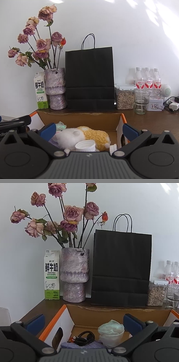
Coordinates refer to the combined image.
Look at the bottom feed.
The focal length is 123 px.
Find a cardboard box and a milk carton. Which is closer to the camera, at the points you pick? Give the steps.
Cardboard box: at (118, 314), depth: about 32.7 cm
Milk carton: at (52, 274), depth: about 54.8 cm
Comparison: 32.7 < 54.8
Closer: cardboard box
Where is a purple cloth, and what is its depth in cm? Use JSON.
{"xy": [93, 345], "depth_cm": 25.6}
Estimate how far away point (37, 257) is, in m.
0.635
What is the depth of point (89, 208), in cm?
38.6
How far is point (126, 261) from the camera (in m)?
0.489
